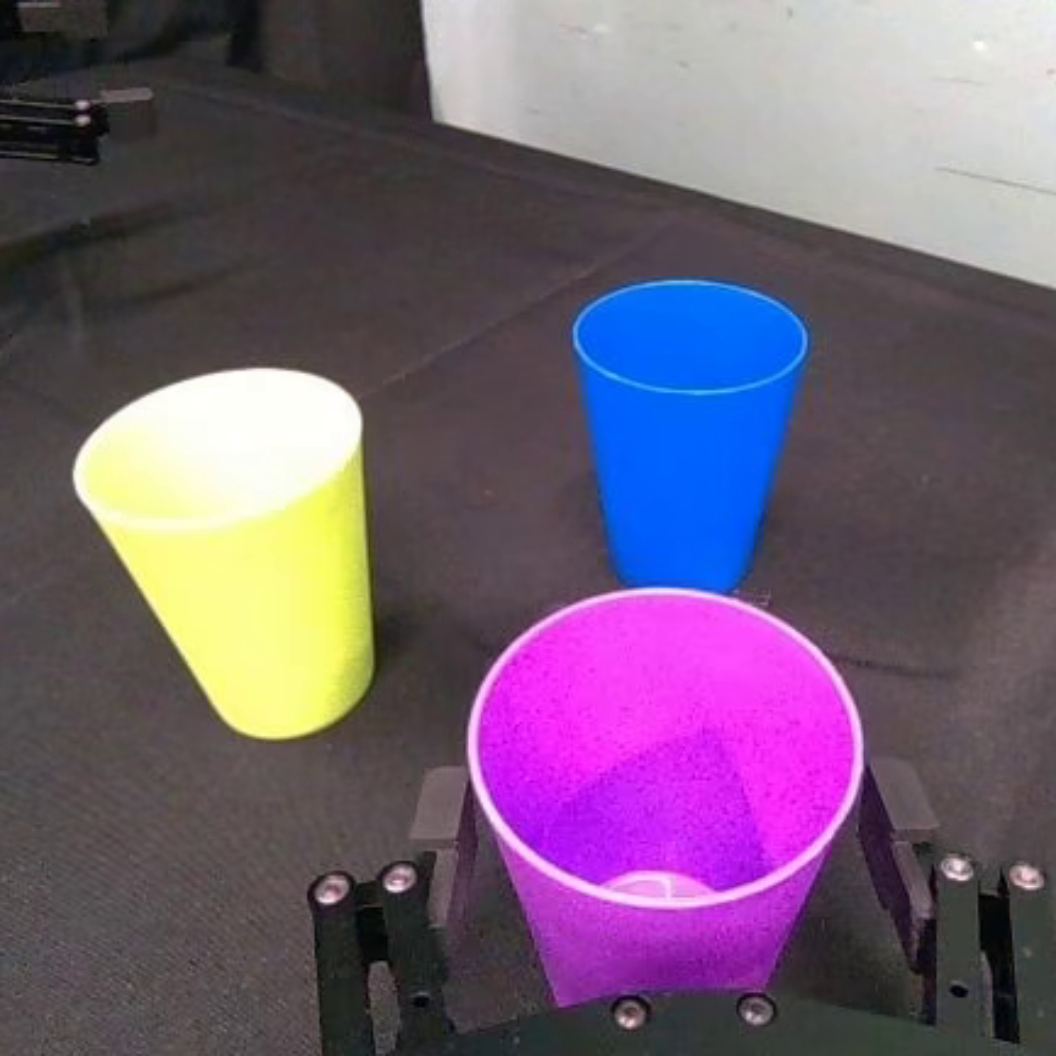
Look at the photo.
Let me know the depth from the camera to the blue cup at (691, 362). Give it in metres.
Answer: It's about 0.298 metres away.
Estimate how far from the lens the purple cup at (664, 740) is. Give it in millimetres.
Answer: I'd say 199 millimetres.
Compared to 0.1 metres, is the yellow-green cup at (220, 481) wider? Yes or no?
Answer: No.
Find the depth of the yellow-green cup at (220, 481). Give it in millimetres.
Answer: The camera is 250 millimetres from the yellow-green cup at (220, 481).
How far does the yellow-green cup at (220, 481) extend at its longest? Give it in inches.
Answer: I'd put the yellow-green cup at (220, 481) at 3.6 inches.
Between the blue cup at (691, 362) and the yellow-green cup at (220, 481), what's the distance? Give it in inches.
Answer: roughly 5.5 inches
